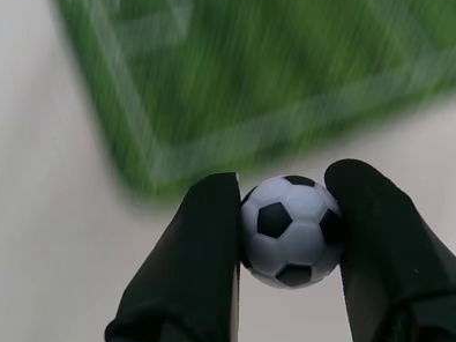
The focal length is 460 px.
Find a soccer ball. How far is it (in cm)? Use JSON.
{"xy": [290, 229], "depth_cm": 8.1}
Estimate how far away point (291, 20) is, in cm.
16.8
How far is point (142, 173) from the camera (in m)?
0.140
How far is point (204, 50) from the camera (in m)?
0.159
